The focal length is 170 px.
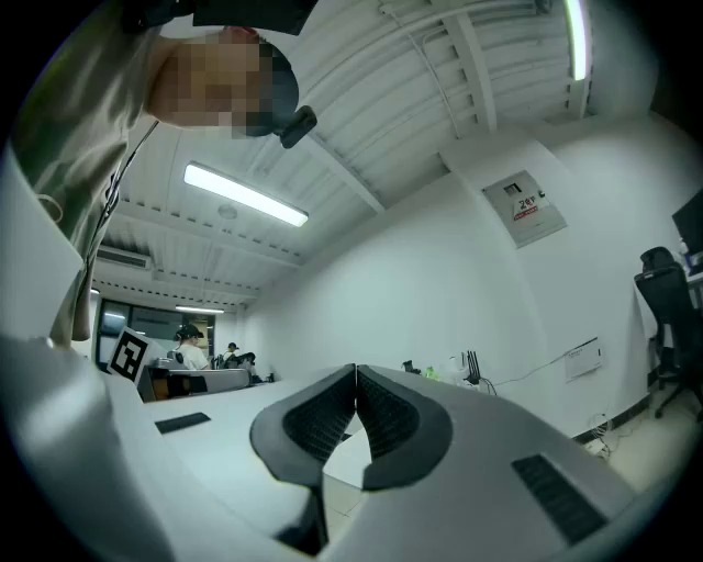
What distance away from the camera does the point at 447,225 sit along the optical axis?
1462mm

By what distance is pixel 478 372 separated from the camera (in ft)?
3.000

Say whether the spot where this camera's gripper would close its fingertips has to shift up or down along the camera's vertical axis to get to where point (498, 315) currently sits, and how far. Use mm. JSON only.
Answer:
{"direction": "down", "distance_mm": 199}

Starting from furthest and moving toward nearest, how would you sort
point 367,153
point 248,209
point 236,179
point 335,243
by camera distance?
point 335,243 > point 248,209 > point 367,153 > point 236,179

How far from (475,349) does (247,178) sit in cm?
268.5

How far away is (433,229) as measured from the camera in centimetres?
155.0

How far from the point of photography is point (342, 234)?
2.372 meters

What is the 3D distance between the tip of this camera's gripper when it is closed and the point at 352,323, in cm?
190.7

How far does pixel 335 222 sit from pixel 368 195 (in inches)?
27.52

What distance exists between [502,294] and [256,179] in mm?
2547

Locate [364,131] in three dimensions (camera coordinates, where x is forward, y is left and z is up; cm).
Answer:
(120.6, -9.2, 141.8)

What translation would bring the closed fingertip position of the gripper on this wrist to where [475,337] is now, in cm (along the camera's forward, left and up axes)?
(105.7, -101.0, -38.8)

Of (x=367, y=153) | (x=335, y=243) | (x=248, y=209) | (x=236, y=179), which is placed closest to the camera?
(x=236, y=179)

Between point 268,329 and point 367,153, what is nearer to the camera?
point 367,153

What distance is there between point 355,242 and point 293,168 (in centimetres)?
115.7

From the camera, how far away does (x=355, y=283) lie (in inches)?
80.84

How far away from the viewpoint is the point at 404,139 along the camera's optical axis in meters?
1.320

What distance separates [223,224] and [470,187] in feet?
9.374

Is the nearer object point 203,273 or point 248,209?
point 248,209

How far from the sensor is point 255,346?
11.723 feet

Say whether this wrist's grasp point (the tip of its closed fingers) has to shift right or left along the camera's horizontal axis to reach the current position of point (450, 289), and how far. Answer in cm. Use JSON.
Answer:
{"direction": "right", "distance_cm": 87.5}

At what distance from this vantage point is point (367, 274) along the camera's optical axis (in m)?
1.967

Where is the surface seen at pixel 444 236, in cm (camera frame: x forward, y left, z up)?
(147.1, -88.1, 46.9)

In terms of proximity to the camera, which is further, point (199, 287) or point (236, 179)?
point (199, 287)

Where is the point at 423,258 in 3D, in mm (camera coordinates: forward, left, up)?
(1573, -692, 259)

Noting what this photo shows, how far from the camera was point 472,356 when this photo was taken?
108.4 cm

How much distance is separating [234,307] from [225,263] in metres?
2.498
